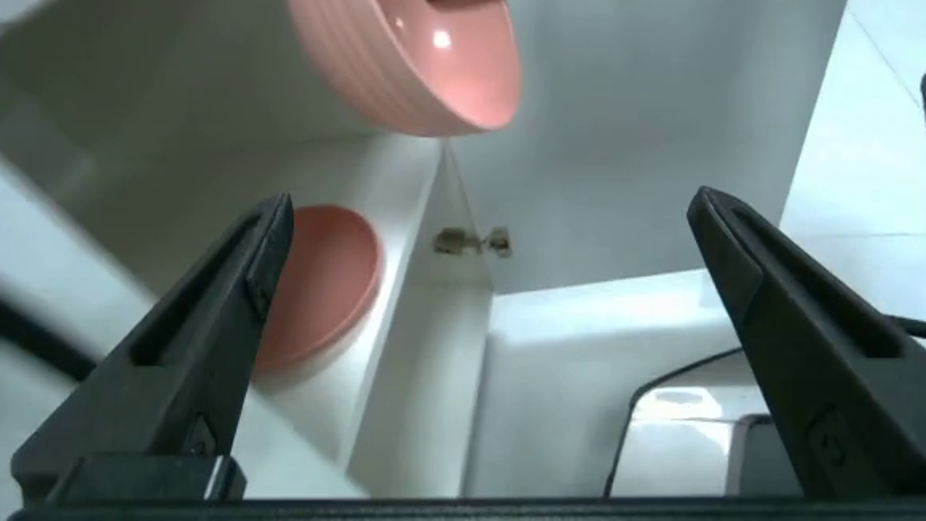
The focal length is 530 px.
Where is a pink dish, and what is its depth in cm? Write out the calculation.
Location: (326, 290)
Edge pixels: (306, 363), (346, 210)
Span in pixels = √((346 - 306)² + (363 - 210)²) = 158 px
Physical span ≈ 14.1 cm
Depth = focal length · physical span / span in pixels = 530 · 14.1 / 158 = 47.3 cm
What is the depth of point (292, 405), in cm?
40.1
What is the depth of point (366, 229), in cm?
48.7
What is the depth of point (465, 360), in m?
0.734
